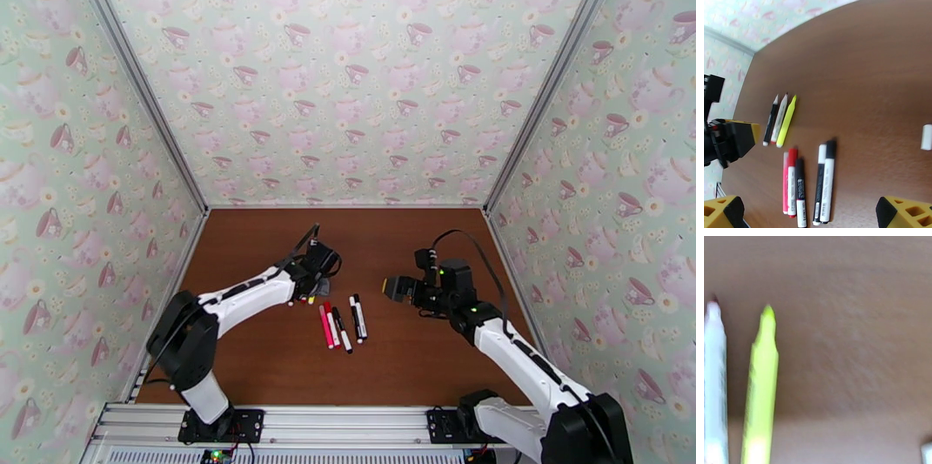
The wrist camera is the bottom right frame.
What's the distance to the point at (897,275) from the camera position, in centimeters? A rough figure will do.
20 cm.
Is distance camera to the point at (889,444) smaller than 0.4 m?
Yes.
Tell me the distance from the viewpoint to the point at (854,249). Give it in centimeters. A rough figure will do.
20 cm.
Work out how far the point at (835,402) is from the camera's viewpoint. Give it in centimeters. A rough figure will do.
18 cm.
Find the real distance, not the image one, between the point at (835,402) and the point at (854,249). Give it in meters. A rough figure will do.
0.11 m.
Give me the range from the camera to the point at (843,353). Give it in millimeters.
184 mm.
